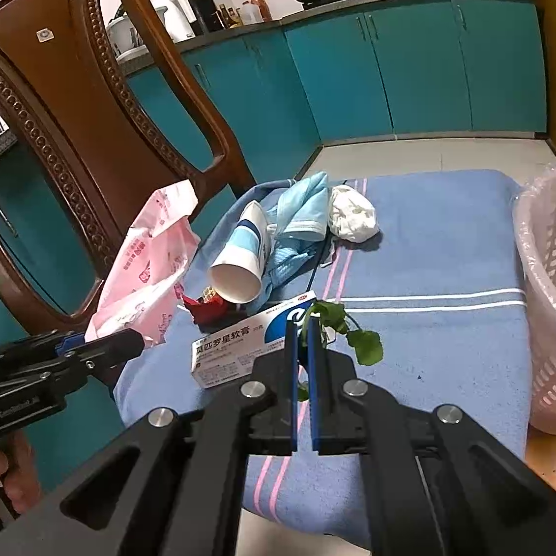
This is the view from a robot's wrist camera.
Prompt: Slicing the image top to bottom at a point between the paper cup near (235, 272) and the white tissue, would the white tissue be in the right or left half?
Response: right

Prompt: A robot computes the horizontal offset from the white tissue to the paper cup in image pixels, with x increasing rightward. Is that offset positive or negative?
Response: negative

